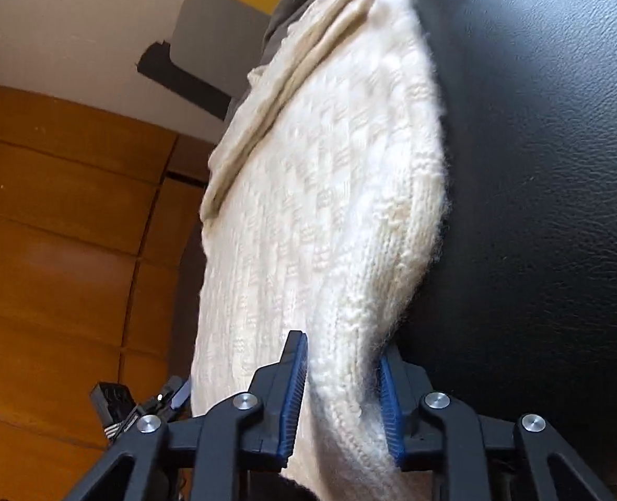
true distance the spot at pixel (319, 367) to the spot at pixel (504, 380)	6 centimetres.
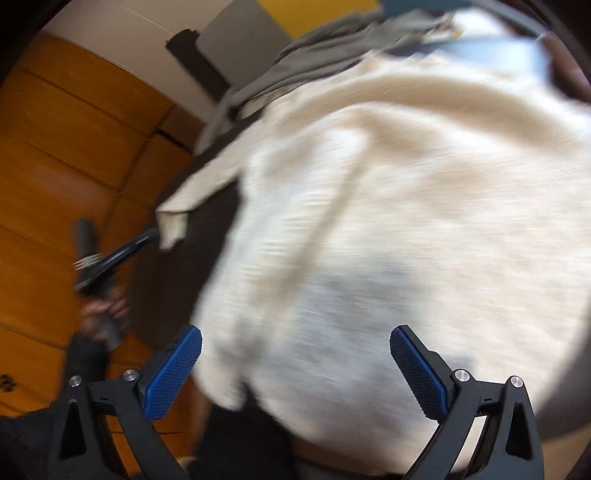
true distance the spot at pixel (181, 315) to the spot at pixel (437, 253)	37 centimetres.
